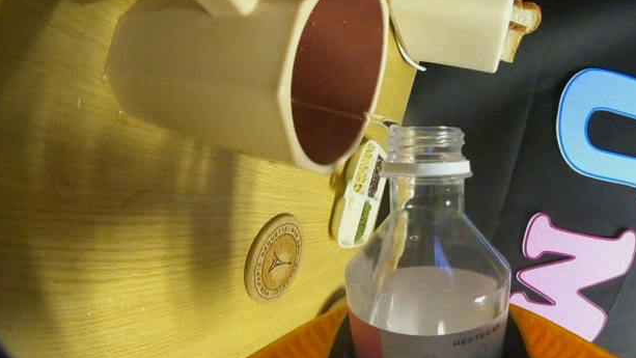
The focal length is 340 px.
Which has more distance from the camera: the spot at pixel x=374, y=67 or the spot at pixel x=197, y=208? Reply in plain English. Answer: Between the spot at pixel x=197, y=208 and the spot at pixel x=374, y=67, the one lying at greater depth is the spot at pixel x=197, y=208.
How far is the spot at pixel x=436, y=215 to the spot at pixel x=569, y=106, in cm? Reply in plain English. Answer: distance from the spot at pixel x=436, y=215 to the spot at pixel x=569, y=106 is roughly 71.8 cm
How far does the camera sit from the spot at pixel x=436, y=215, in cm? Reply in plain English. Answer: Measured from the camera, the spot at pixel x=436, y=215 is 10.3 cm away.
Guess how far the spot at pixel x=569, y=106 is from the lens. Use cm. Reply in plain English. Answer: The distance from the camera to the spot at pixel x=569, y=106 is 57.9 cm.
